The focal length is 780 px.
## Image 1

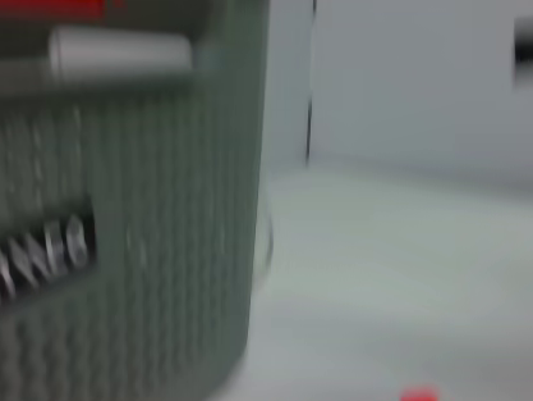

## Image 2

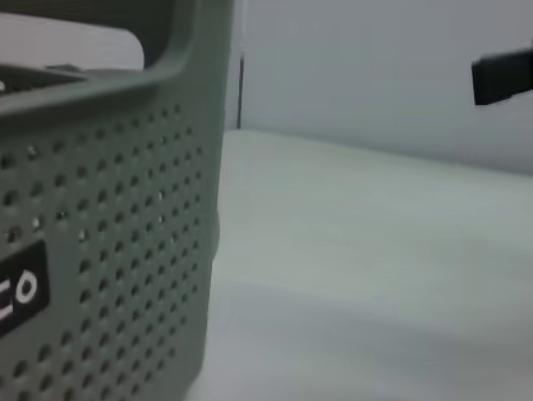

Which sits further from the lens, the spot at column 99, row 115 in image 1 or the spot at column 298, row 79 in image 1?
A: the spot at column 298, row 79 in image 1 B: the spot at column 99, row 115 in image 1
A
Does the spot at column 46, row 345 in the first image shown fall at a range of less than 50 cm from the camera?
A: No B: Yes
B
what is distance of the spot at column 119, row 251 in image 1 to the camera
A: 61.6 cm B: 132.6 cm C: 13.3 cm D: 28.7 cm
D
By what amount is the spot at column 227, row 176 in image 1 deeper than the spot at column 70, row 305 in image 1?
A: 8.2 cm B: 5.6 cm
A
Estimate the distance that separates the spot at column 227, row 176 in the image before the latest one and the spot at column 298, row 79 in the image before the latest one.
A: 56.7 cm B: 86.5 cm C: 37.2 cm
A
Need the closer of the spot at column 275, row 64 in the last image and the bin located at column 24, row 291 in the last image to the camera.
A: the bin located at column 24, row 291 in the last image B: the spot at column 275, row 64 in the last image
A
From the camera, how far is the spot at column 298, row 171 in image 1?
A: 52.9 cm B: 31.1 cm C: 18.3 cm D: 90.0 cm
D
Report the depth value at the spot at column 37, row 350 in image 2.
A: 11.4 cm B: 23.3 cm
B
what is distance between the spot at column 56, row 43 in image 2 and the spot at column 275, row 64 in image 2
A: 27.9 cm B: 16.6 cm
A
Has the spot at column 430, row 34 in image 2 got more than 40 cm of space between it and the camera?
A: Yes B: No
A
